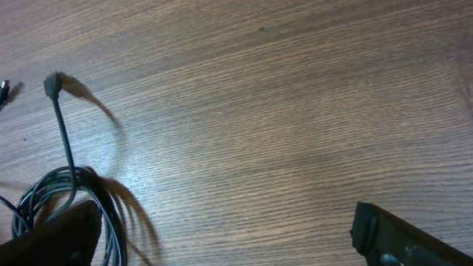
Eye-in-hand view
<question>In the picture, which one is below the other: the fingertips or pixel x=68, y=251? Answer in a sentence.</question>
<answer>In the picture, pixel x=68, y=251 is below the fingertips.</answer>
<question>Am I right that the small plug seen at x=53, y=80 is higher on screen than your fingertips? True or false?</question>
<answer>True.</answer>
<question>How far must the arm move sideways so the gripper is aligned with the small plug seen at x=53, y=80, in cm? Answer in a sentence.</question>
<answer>The lateral shift required before the jaws line up with the small plug seen at x=53, y=80 is 17.2 cm left.</answer>
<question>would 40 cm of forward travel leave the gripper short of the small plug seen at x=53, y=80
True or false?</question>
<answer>False.</answer>
